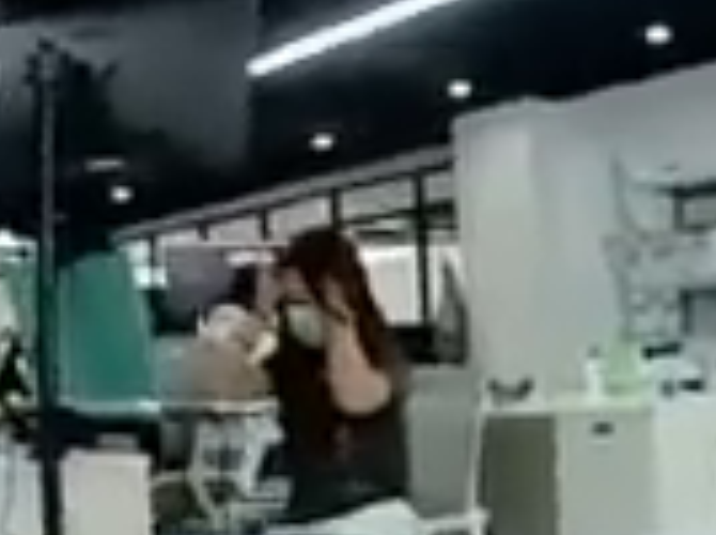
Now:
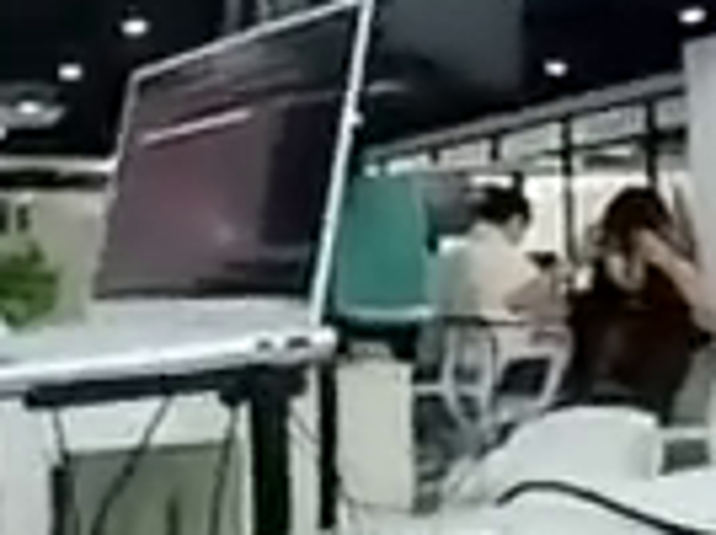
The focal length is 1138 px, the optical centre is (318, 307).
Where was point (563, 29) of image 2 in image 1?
[327, 102]
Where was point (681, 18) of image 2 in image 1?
[448, 91]
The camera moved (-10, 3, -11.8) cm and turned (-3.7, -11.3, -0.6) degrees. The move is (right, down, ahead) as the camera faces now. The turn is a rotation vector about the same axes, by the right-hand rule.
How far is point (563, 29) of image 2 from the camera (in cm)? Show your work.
Match in image 1: (327, 102)
Lens distortion: too large to triangulate
Estimated depth ≈ 583.7 cm
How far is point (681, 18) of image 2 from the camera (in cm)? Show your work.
Match in image 1: (448, 91)
Lens distortion: too large to triangulate
Estimated depth ≈ 585.4 cm
